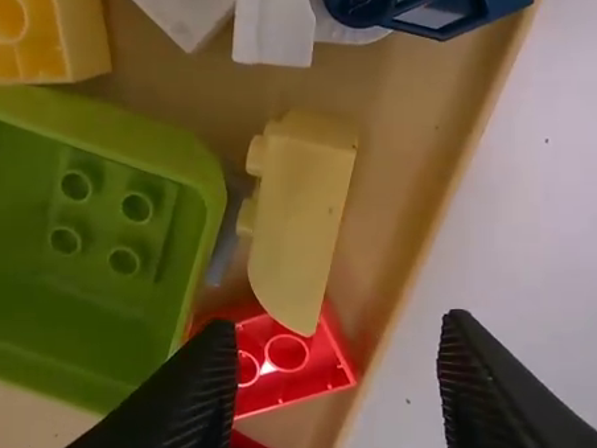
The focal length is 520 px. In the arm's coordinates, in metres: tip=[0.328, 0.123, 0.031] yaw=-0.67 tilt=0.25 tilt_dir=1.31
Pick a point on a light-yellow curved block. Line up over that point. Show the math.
Light-yellow curved block: pixel (301, 209)
Going straight down, the gripper lands at: (359, 229)
Offset right in the image ≈ -0.011 m
Offset up in the image ≈ 0.017 m
Image right, in the arm's axes = (cos(yaw), sin(yaw)) = (cos(-0.67), sin(-0.67)) = (0.784, -0.621)
Image up, in the arm's axes = (-sin(yaw), cos(yaw)) = (0.621, 0.784)
Move = offset right × image right + offset up × image up = -0.011 × (0.784, -0.621) + 0.017 × (0.621, 0.784) = (0.002, 0.020) m
Target = tip + move = (0.328, 0.123) + (0.002, 0.020) = (0.330, 0.143) m
Distance to move = √(0.002² + 0.020²) = 0.02010 m
Lined up to begin with (within 0.02 m)? 0.02010 ≥ 0.02, so no
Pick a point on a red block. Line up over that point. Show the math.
Red block: pixel (288, 357)
Going straight down, the gripper lands at: (359, 229)
Offset right in the image ≈ -0.020 m
Offset up in the image ≈ -0.038 m
Image right, in the arm's axes = (cos(yaw), sin(yaw)) = (cos(-0.67), sin(-0.67)) = (0.784, -0.621)
Image up, in the arm's axes = (-sin(yaw), cos(yaw)) = (0.621, 0.784)
Move = offset right × image right + offset up × image up = -0.020 × (0.784, -0.621) + (-0.038) × (0.621, 0.784) = (-0.039, -0.017) m
Target = tip + move = (0.328, 0.123) + (-0.039, -0.017) = (0.289, 0.106) m
Distance to move = √((-0.039)² + (-0.017)²) = 0.043 m
Lined up to begin with (within 0.02 m)? 0.043 ≥ 0.02, so no
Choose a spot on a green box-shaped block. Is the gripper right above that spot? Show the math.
Green box-shaped block: pixel (54, 231)
Going straight down, the gripper lands at: (359, 229)
Offset right in the image ≈ -0.078 m
Offset up in the image ≈ 0.006 m
Image right, in the arm's axes = (cos(yaw), sin(yaw)) = (cos(-0.67), sin(-0.67)) = (0.784, -0.621)
Image up, in the arm's axes = (-sin(yaw), cos(yaw)) = (0.621, 0.784)
Move = offset right × image right + offset up × image up = -0.078 × (0.784, -0.621) + 0.006 × (0.621, 0.784) = (-0.057, 0.053) m
Target = tip + move = (0.328, 0.123) + (-0.057, 0.053) = (0.271, 0.176) m
Distance to move = √((-0.057)² + 0.053²) = 0.078 m
Lined up (within 0.02 m)? 0.078 ≥ 0.02, so no
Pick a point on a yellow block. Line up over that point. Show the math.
Yellow block: pixel (3, 12)
Going straight down, the gripper lands at: (359, 229)
Offset right in the image ≈ -0.083 m
Offset up in the image ≈ 0.061 m
Image right, in the arm's axes = (cos(yaw), sin(yaw)) = (cos(-0.67), sin(-0.67)) = (0.784, -0.621)
Image up, in the arm's axes = (-sin(yaw), cos(yaw)) = (0.621, 0.784)
Move = offset right × image right + offset up × image up = -0.083 × (0.784, -0.621) + 0.061 × (0.621, 0.784) = (-0.027, 0.099) m
Target = tip + move = (0.328, 0.123) + (-0.027, 0.099) = (0.301, 0.222) m
Distance to move = √((-0.027)² + 0.099²) = 0.103 m
Lined up to begin with (within 0.02 m)? 0.103 ≥ 0.02, so no
